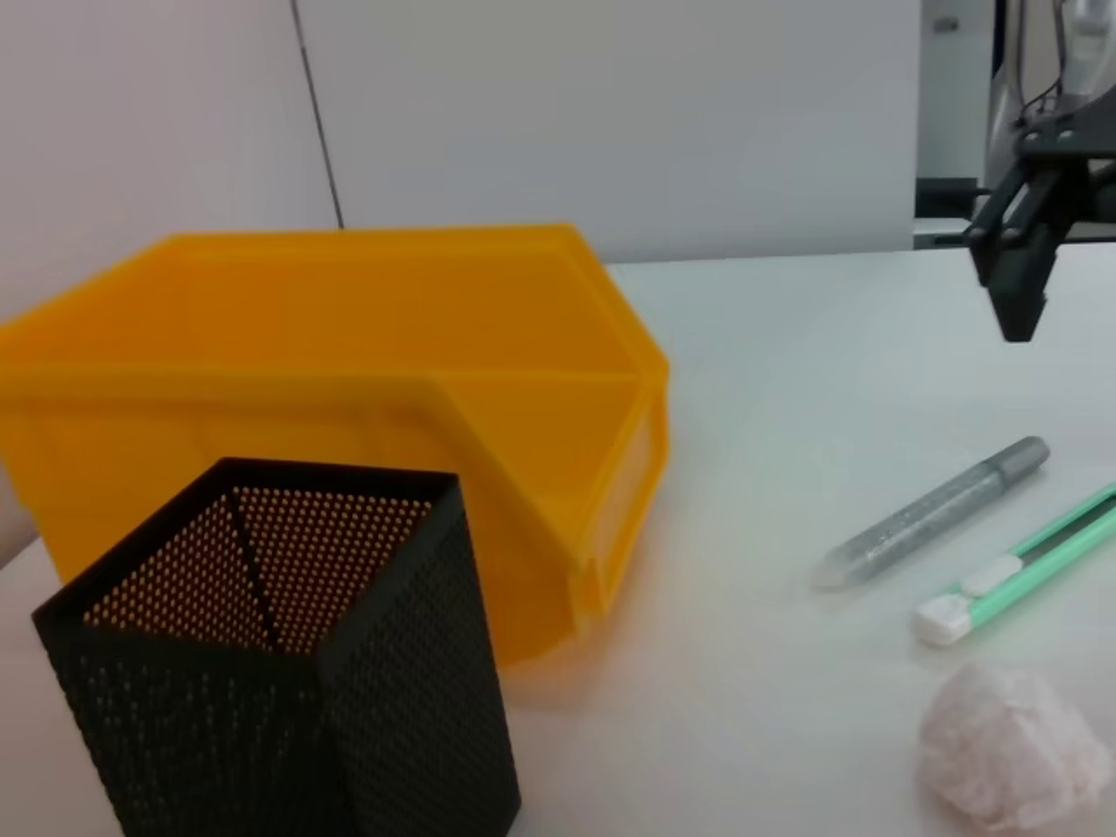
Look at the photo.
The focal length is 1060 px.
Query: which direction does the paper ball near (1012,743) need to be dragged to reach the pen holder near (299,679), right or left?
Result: Left
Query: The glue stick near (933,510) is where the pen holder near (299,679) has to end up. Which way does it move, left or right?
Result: Right
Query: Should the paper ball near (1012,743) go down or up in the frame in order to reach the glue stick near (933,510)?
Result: Up
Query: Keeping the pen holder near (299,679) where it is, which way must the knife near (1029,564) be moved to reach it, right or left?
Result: Left
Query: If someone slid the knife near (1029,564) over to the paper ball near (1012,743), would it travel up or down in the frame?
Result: Down
